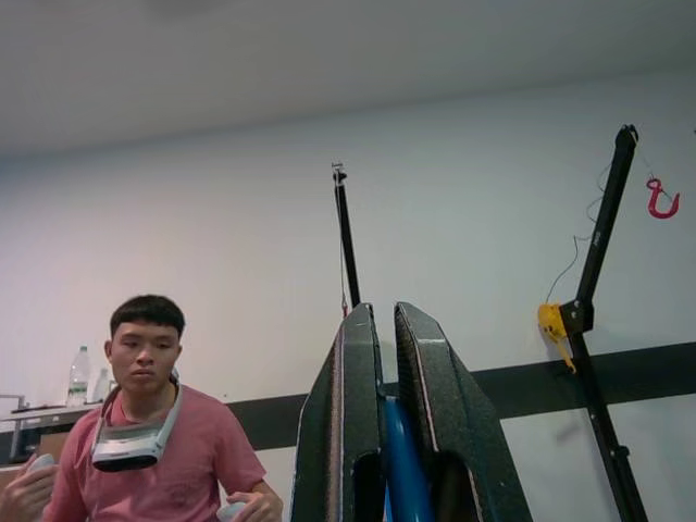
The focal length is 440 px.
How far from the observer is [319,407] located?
0.075 metres

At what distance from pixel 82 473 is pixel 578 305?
5.993ft

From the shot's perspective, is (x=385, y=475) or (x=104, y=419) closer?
(x=385, y=475)

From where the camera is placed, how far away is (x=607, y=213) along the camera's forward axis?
1672mm

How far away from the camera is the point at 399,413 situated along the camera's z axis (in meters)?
0.076

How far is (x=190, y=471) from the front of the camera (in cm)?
106.9

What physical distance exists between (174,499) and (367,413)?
119.7cm

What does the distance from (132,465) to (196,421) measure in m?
0.166

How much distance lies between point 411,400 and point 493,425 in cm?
1.4

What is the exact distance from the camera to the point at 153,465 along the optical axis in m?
1.040

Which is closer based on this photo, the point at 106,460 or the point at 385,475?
the point at 385,475

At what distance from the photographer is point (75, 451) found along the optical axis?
3.716 feet

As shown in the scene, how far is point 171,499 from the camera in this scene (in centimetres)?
103.9

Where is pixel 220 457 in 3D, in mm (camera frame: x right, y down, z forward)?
(-333, 520, 1126)

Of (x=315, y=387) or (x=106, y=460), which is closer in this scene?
(x=315, y=387)

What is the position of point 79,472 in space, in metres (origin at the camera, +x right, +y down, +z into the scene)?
(-0.670, 0.540, 1.087)

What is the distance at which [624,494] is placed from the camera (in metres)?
1.668

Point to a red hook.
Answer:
(656,210)

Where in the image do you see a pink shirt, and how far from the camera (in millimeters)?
[187, 462], 1071 millimeters
